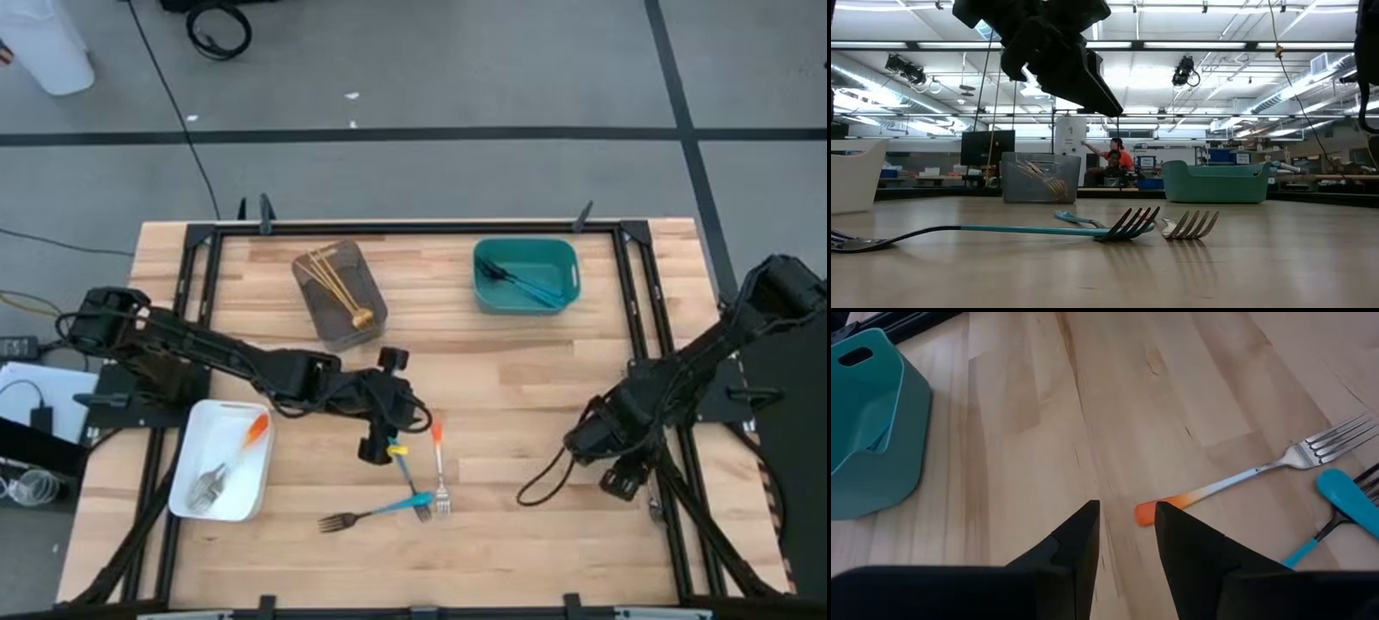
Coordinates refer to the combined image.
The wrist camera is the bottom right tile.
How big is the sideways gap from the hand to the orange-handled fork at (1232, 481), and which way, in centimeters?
8.3 cm right

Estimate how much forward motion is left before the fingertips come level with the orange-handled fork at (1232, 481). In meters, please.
Approximately 0.093 m

